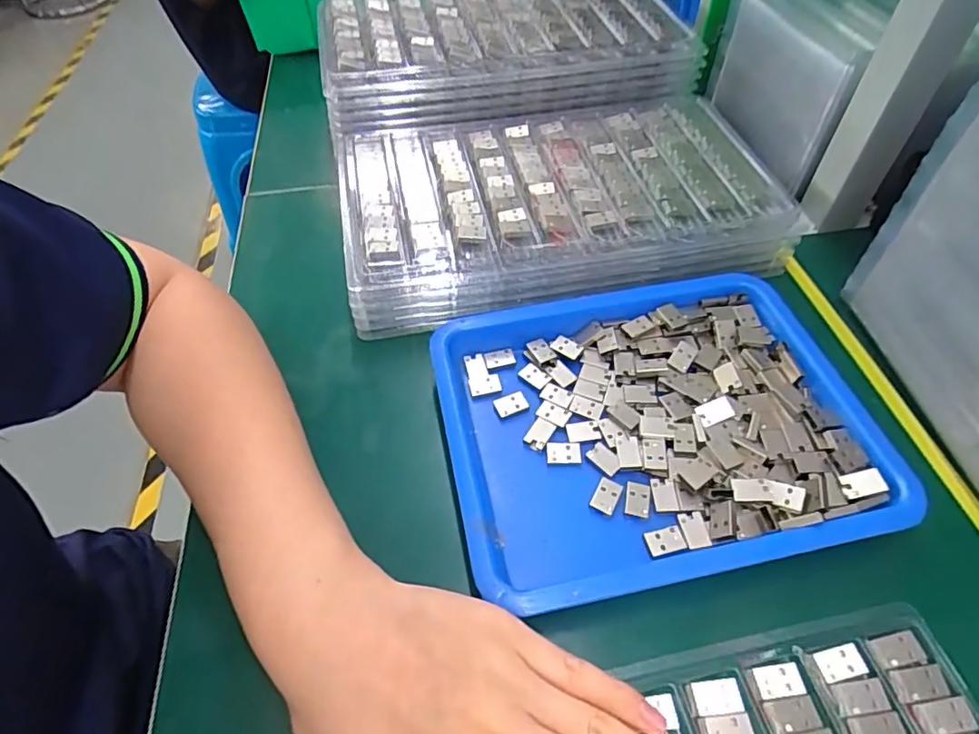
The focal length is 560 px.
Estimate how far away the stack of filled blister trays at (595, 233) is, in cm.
40.5
